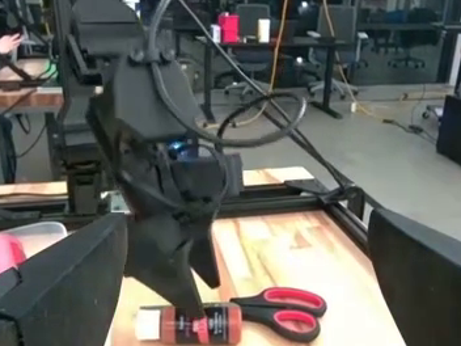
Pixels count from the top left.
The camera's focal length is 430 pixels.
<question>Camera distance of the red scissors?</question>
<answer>17.7 inches</answer>
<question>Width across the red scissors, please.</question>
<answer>3.2 inches</answer>
